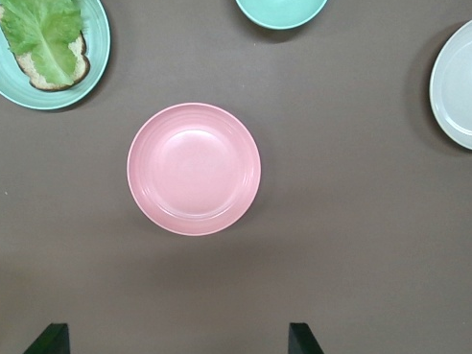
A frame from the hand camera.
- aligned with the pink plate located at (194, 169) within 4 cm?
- no
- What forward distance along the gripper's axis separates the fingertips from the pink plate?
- 41.3 cm
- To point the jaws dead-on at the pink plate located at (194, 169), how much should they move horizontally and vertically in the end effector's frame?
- left: 0.5 cm, up: 6.0 cm
